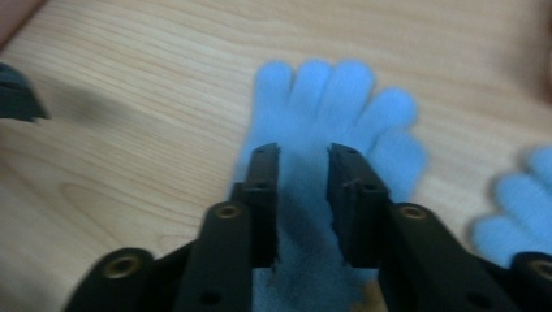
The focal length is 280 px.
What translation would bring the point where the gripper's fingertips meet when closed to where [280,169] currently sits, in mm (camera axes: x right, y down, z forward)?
(-7, -1, -10)

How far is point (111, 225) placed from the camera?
0.128 metres

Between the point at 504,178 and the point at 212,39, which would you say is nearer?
the point at 504,178

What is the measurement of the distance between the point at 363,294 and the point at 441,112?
93mm

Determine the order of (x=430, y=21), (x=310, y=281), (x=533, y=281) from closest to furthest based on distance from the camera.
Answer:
1. (x=533, y=281)
2. (x=310, y=281)
3. (x=430, y=21)

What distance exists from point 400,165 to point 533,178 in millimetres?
53

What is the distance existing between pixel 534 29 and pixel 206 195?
183 millimetres

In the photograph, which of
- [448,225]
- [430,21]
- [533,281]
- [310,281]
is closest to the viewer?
[533,281]

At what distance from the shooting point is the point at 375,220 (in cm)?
7.2

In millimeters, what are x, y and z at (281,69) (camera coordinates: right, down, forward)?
(3, -43, 140)

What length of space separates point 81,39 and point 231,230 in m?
0.177

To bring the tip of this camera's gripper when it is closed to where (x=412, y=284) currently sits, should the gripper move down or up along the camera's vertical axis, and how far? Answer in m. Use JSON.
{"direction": "down", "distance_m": 0.018}

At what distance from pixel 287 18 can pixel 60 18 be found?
0.145 metres

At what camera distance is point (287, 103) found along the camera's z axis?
13.3 centimetres

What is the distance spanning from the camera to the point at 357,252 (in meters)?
0.073

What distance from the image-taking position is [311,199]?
3.80 inches

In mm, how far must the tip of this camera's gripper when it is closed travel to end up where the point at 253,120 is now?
37

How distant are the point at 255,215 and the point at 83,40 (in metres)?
0.171

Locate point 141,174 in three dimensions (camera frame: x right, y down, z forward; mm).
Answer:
(-65, 9, 136)

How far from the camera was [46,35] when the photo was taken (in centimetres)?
17.5

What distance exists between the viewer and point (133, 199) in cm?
13.2

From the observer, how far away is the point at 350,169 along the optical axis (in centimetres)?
8.1

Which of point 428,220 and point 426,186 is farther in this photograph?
point 426,186

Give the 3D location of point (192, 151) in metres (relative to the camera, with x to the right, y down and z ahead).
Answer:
(-0.041, -0.002, 0.137)

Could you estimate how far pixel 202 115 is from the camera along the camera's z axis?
14.4cm

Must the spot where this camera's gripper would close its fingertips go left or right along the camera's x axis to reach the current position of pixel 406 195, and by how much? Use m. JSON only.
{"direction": "right", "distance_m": 0.040}

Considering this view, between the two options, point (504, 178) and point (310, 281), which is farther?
point (504, 178)
